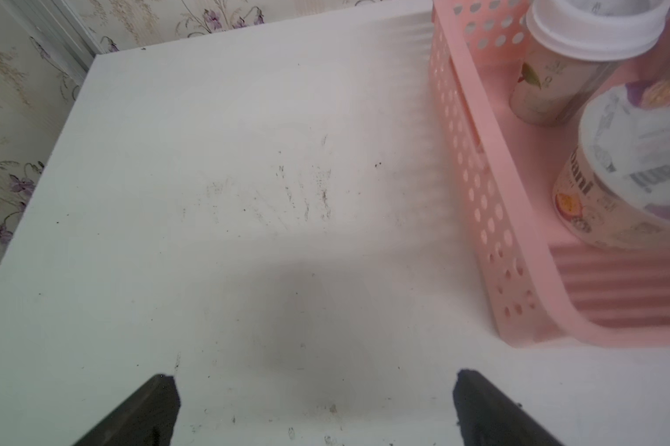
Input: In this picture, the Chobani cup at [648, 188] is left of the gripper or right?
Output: right
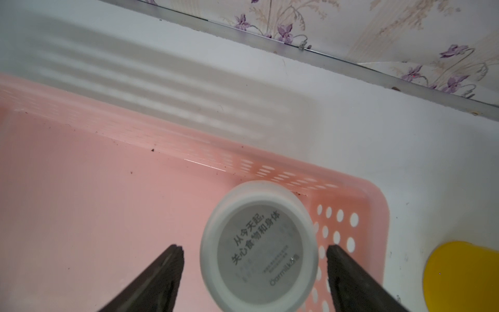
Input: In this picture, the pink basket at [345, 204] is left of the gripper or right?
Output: right
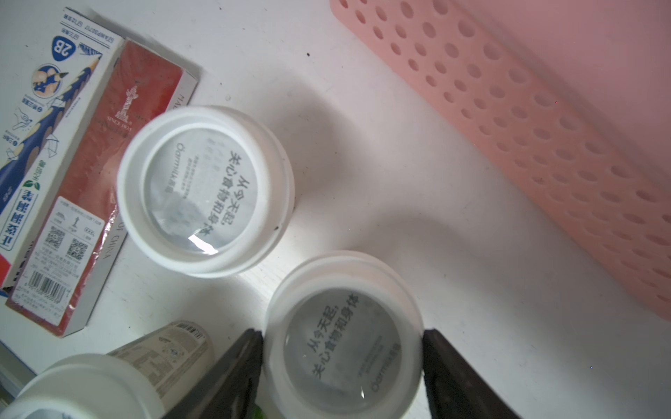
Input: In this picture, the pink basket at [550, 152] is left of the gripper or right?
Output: right
